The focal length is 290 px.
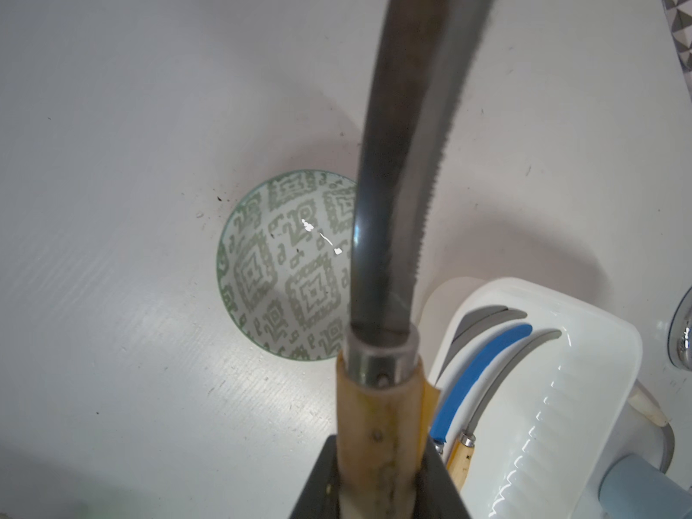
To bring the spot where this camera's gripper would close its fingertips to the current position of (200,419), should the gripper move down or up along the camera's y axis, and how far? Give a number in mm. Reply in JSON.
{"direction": "down", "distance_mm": 74}

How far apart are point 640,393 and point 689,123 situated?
13.40 inches

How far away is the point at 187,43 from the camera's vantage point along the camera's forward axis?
206mm

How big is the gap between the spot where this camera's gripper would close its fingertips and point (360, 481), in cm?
2.8

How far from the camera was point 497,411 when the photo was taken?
339mm

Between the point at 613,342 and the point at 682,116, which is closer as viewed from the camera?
the point at 613,342

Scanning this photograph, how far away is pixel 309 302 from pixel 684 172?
0.480m

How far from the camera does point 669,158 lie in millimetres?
334

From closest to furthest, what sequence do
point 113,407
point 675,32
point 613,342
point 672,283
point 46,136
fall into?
point 46,136, point 113,407, point 613,342, point 675,32, point 672,283

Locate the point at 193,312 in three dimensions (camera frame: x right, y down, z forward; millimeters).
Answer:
(-120, 41, 233)

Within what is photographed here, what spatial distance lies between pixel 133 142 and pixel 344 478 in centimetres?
23.3

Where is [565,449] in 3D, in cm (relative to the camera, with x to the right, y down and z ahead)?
(26.0, 21.1, 32.1)

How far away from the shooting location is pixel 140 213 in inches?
8.41

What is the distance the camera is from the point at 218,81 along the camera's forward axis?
0.700 feet

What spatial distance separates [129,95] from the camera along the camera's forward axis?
20.2 cm

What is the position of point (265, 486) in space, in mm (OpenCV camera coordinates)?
(-77, 206, 273)

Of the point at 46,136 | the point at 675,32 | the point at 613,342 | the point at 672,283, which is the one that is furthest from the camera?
the point at 672,283

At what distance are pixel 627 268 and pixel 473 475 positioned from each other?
0.309 metres

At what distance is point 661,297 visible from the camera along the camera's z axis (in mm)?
372

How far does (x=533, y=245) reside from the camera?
0.303 meters

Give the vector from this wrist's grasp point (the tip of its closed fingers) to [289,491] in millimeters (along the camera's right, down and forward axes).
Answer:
(-60, 161, 187)

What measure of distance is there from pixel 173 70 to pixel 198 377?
8.44 inches

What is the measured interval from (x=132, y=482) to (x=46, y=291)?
0.160 m

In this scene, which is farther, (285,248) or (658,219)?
(658,219)

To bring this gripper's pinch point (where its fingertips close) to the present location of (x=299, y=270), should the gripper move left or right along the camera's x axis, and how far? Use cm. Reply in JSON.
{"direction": "left", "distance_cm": 4.1}

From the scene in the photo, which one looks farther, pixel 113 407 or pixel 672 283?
pixel 672 283

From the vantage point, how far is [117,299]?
0.715ft
